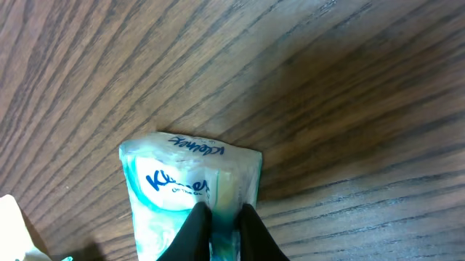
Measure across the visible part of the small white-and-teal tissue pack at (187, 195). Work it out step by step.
Real size ≈ 5.3 cm
Endpoints: (129, 196), (255, 195)
Size in pixels = √((255 - 129)² + (196 - 195)²) = 126 px
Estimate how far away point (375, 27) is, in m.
0.071
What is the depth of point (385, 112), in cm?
7.7
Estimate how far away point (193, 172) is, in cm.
8.2
